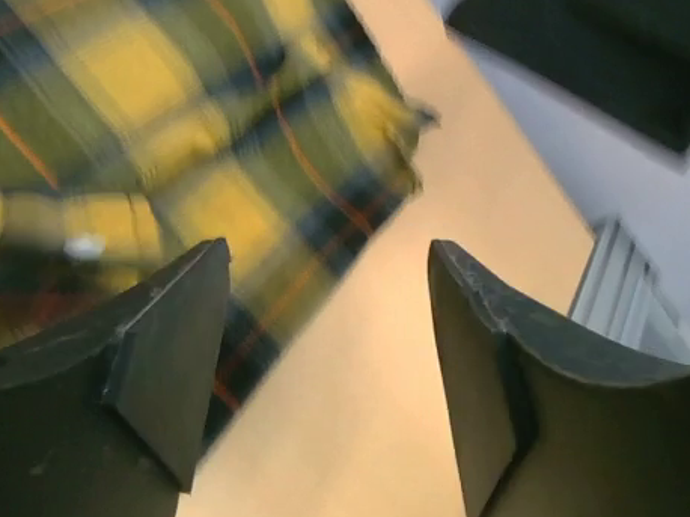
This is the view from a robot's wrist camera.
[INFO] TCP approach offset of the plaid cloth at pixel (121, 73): 157 millimetres.
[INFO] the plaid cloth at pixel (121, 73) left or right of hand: Left.
